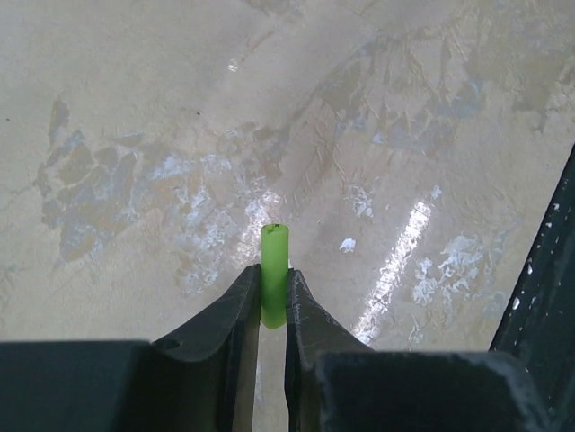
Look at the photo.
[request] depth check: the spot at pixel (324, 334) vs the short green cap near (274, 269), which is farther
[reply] short green cap near (274, 269)
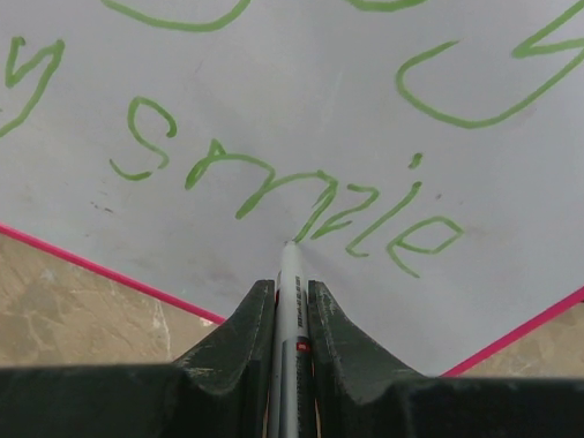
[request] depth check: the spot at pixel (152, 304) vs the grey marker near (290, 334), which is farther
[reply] spot at pixel (152, 304)
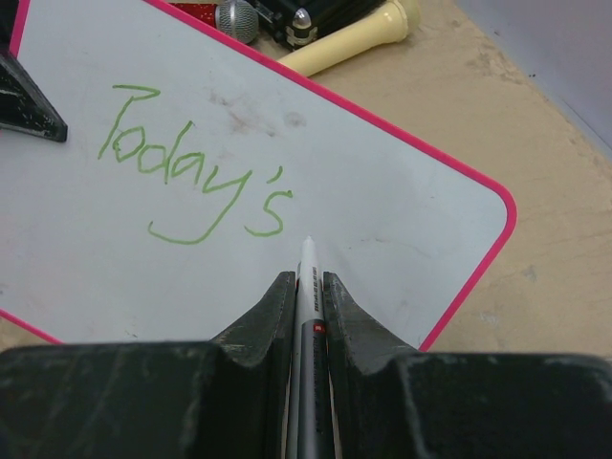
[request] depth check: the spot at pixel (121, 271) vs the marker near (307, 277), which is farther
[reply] spot at pixel (121, 271)
